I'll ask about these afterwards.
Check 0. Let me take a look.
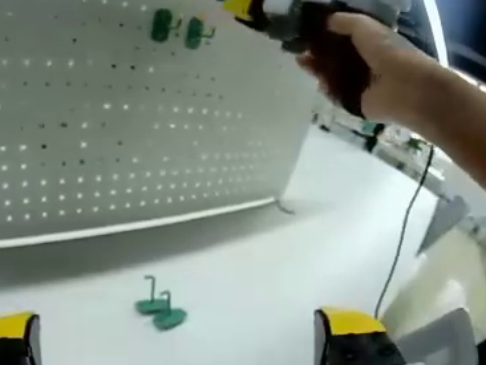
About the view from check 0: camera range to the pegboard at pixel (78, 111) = 283 mm.
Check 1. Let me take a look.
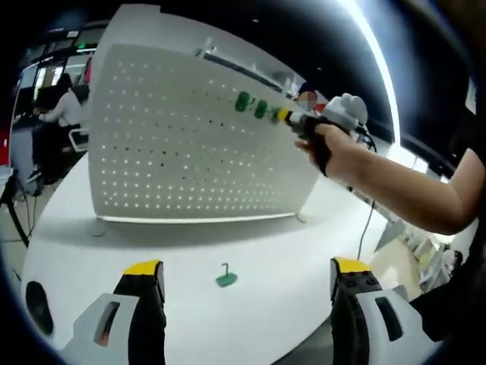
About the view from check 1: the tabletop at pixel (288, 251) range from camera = 433 mm.
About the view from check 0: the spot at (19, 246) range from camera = 300 mm.
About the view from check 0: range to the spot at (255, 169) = 586 mm.
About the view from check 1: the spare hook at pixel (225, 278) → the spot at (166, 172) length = 246 mm.
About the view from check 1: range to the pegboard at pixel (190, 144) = 303 mm.
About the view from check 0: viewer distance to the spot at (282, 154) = 628 mm.
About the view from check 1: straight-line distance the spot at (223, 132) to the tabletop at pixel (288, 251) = 364 mm.
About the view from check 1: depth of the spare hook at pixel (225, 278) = 286 mm.
